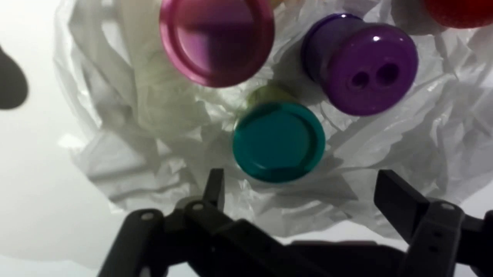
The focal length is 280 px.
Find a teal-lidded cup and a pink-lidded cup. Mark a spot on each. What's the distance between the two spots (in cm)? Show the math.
Teal-lidded cup: pixel (279, 142), depth ≈ 16.5 cm
Pink-lidded cup: pixel (217, 42), depth ≈ 12.5 cm
Offset in the image plane ≈ 5.5 cm
Depth offset = 16.5 - 12.5 = 4.0 cm
Total distance = sqrt(offset in the image plane^2 + depth offset^2) = sqrt(5.5^2 + 4.0^2) = 6.8 cm
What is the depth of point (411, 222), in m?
0.127
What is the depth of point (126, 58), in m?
0.175
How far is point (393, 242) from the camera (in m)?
0.278
